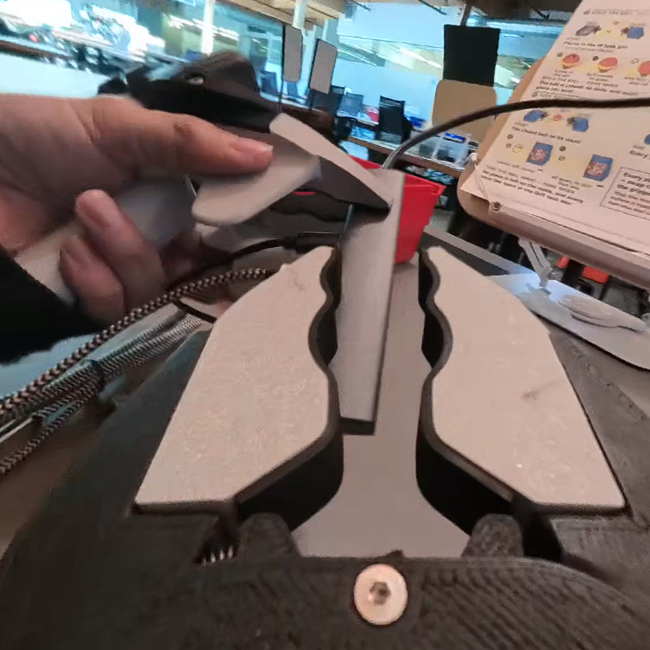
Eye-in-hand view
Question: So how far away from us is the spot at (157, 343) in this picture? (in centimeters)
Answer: 29.4 cm

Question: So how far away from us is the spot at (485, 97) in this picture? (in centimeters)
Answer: 183.8 cm

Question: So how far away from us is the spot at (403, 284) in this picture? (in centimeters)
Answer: 48.9 cm

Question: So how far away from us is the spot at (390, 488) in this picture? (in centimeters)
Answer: 23.0 cm

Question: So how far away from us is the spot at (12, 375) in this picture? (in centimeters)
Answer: 25.5 cm

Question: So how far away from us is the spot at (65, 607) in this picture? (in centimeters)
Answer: 6.0 cm

